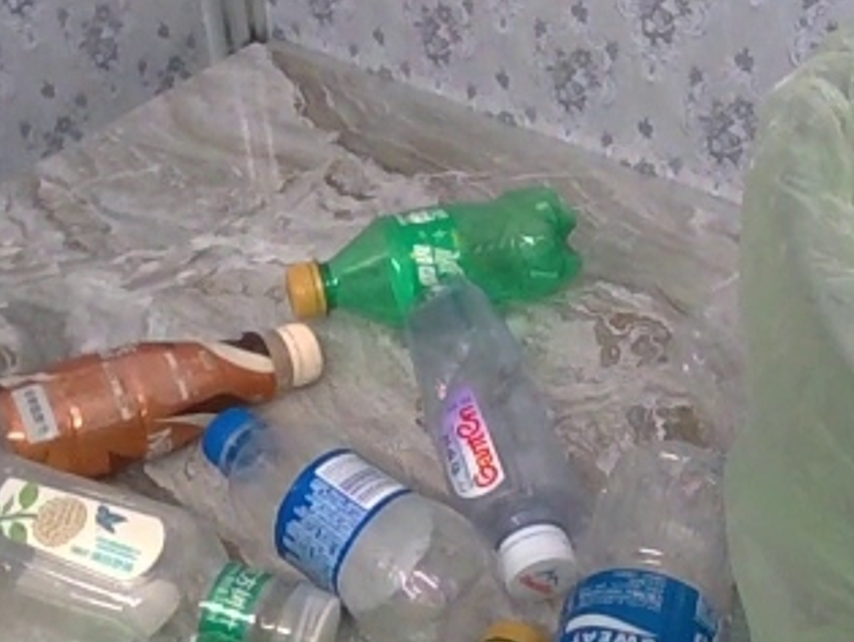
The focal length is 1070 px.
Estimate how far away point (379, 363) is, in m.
0.583
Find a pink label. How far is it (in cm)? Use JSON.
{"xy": [471, 458], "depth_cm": 46.8}
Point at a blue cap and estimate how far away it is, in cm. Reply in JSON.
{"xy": [229, 425], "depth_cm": 49.8}
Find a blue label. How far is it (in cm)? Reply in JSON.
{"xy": [338, 491], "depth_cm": 44.5}
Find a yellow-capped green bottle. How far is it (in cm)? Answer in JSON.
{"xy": [507, 246], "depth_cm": 57.4}
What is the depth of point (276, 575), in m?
0.446
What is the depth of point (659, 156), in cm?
71.8
